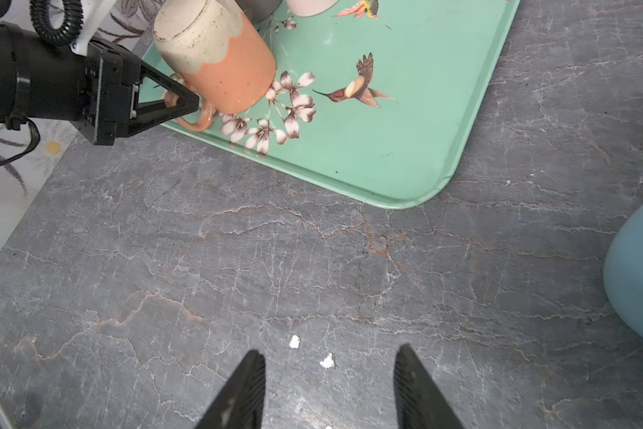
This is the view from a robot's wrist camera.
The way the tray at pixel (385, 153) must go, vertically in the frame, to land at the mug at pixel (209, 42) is up.
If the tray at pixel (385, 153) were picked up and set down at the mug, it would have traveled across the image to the left.
